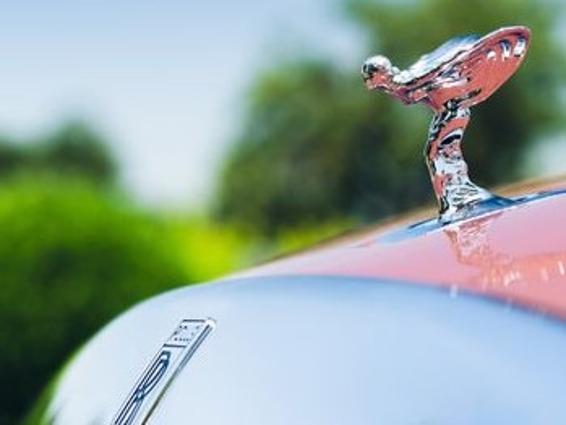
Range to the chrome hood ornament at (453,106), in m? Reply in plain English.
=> I'd say 1.23 meters.
